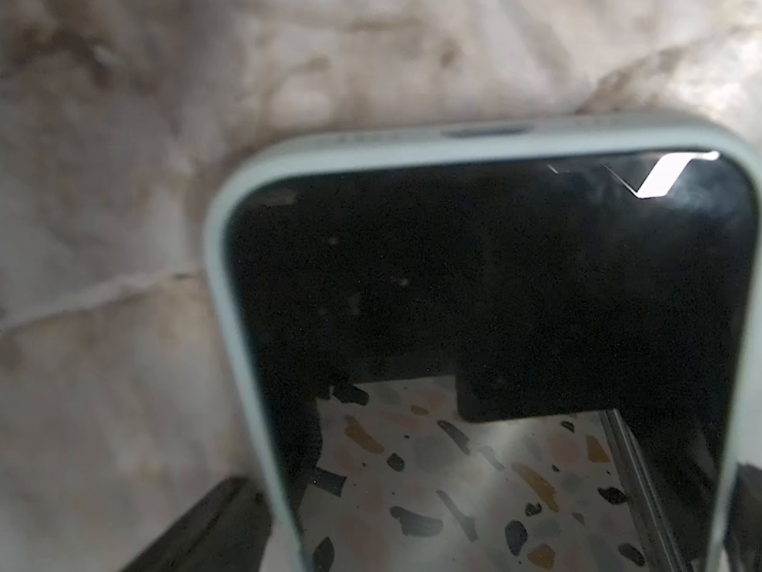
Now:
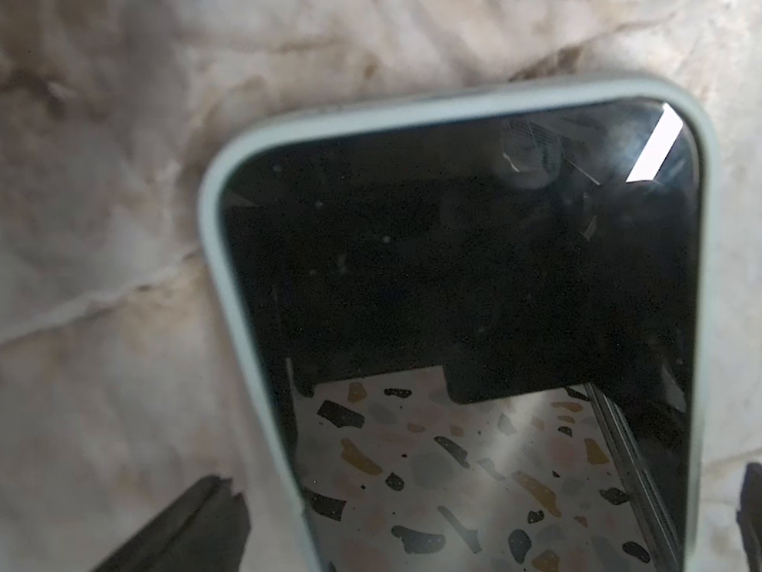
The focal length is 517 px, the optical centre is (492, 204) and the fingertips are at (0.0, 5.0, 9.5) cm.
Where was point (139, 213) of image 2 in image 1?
[181, 196]
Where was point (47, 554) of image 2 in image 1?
[61, 539]
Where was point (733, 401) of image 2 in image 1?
out of view
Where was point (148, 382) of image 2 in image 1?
[178, 374]
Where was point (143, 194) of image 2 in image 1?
[187, 175]
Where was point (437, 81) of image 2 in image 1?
[520, 76]
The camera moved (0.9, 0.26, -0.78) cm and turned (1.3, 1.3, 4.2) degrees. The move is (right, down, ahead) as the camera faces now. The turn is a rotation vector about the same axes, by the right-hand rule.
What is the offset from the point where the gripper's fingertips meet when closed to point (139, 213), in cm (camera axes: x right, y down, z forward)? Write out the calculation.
In image 1: (181, 196)
Lens distortion: small
Corrected for the turn = (181, 196) rotated by (-1.3, -1.3, -4.2) degrees = (165, 231)
Shift in x = 165 - 139 = 26 px
Pixels from centre = 165 - 492 = -327 px
Depth = (focal length * move right - pixels from centre * move ahead) / shift = (517 * 0.9 - (-327) * (-0.78)) / 26 = (465.3 - 255.06) / 26 = 210.24 / 26 = 8.1 cm
Right of the camera = (x - centre x) * depth / focal length = (139 - 492) * 8.1 / 517 = -5.5 cm
Down from the camera = (y - centre y) * depth / focal length = (213 - 204) * 8.1 / 517 = 0.1 cm
From the fingertips = (right, down, depth) - fingertips = (-5.5, 0.1, 8.1) - (0.0, 5.0, 9.5) = (-5.5, -4.9, -1.4) cm
Is that point where the fingertips would close? no
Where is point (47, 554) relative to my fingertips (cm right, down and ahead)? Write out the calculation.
In image 1: (61, 539)
Lens distortion: small
Corrected for the turn = (61, 539) rotated by (-1.3, -1.3, -4.2) degrees = (61, 595)
Shift in y = 595 - 554 = 41 px
Pixels from centre = 595 - 204 = 391 px
Depth = (focal length * move down - pixels from centre * move ahead) / shift = (517 * 0.26 - 391 * (-0.78)) / 41 = (134.42 - (-304.98)) / 41 = 439.4 / 41 = 10.7 cm
Right of the camera: about -9.2 cm
Down from the camera: about 6.8 cm
From the fingertips = (right, down, depth) - fingertips = (-9.2, 6.8, 10.7) - (0.0, 5.0, 9.5) = (-9.2, 1.8, 1.2) cm
Is that point where the fingertips would close? no
